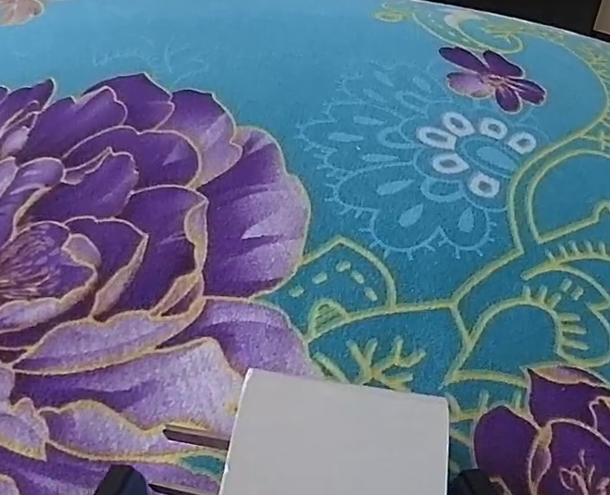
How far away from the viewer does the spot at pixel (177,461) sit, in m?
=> 0.120m
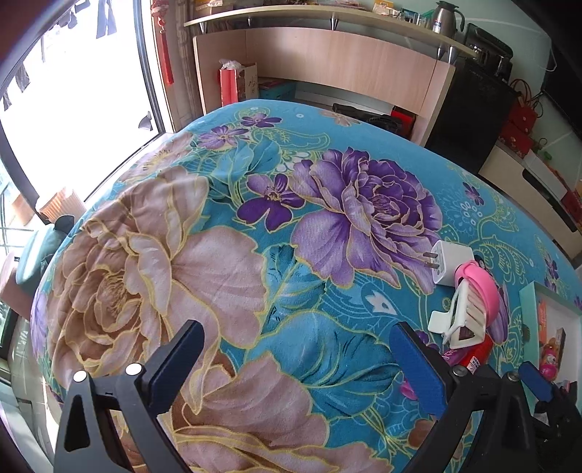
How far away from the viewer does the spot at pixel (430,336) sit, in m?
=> 0.159m
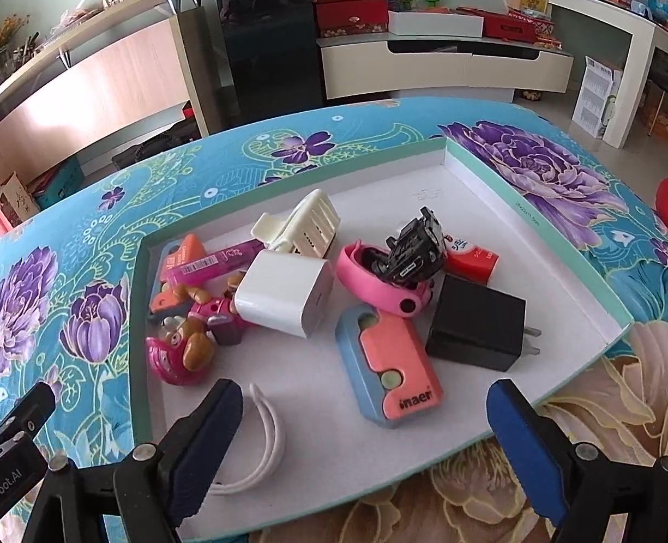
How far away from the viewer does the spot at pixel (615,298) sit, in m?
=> 0.154m
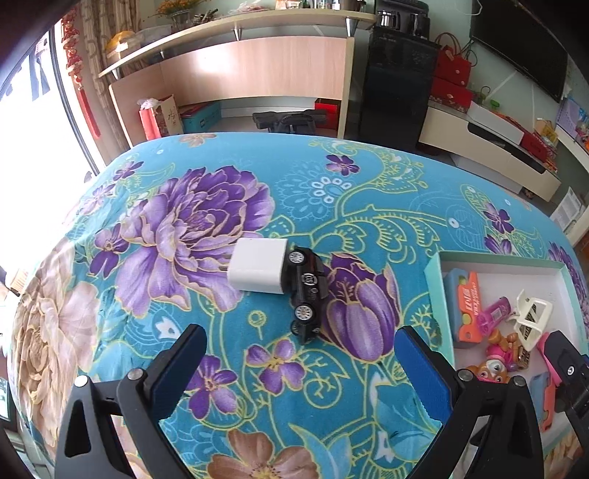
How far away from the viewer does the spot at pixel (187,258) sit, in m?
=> 0.198m
